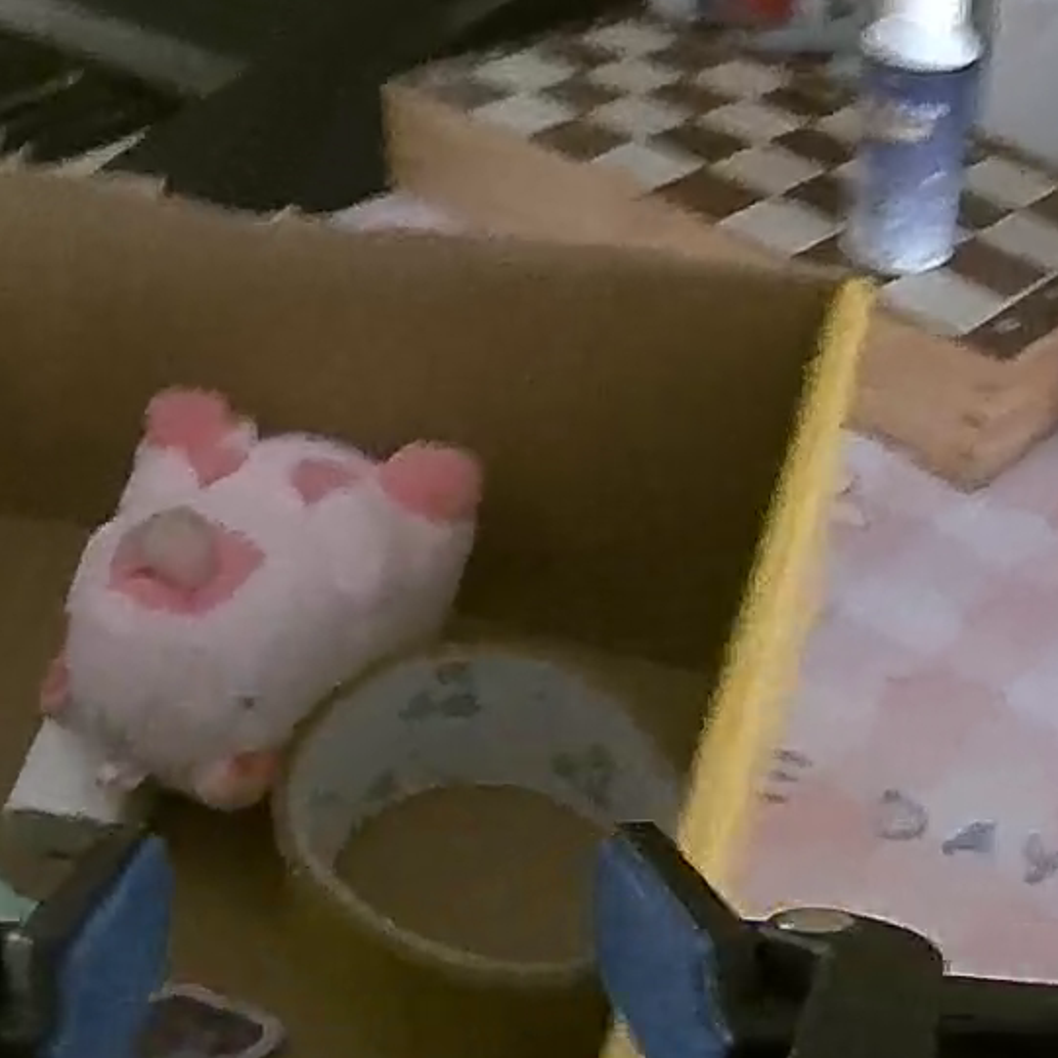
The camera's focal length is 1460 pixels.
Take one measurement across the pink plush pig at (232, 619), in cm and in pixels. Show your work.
Actual size ≈ 7.4 cm
Endpoints: (70, 583), (402, 658)
Size in pixels = sqrt((402 - 70)^2 + (658 - 583)^2) = 340 px
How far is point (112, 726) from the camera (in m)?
0.285
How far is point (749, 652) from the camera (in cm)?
20.3
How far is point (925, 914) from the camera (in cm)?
29.9
